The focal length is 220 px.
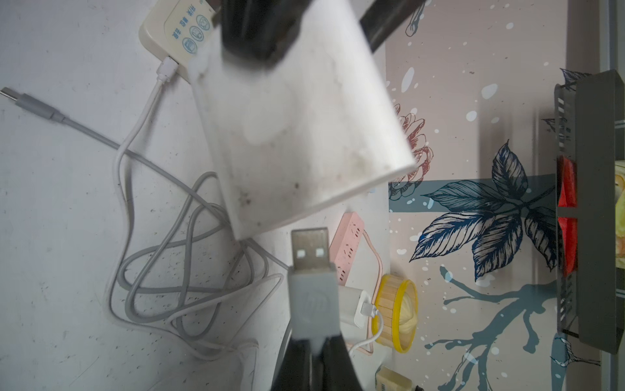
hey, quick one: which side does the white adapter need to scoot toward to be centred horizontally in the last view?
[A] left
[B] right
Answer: [B]
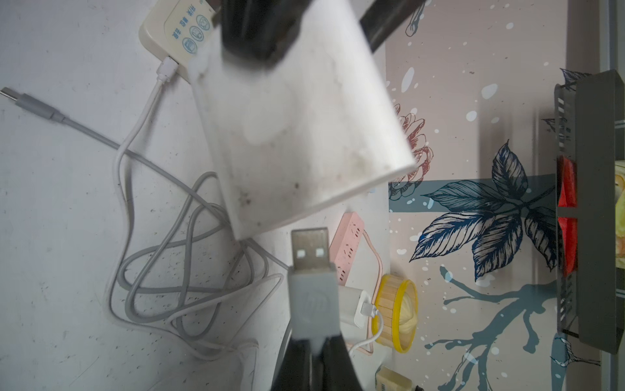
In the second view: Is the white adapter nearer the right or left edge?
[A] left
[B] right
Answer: [A]
